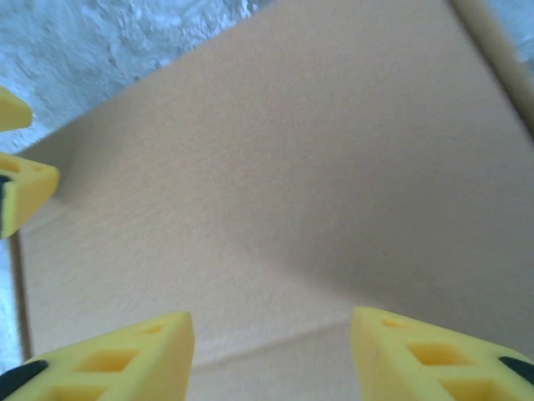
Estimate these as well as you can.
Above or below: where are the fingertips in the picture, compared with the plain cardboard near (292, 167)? In the picture, the fingertips are below the plain cardboard near (292, 167).
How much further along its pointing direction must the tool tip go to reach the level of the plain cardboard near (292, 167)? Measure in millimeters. The plain cardboard near (292, 167) is 74 millimeters ahead.
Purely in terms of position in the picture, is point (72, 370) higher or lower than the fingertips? Point (72, 370) is lower in the picture.
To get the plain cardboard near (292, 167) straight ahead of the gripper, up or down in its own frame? For pointing at the plain cardboard near (292, 167), the required vertical shift in the end effector's frame is up.
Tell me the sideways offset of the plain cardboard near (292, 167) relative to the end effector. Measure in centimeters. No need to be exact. Roughly 1 centimeter right for the plain cardboard near (292, 167).
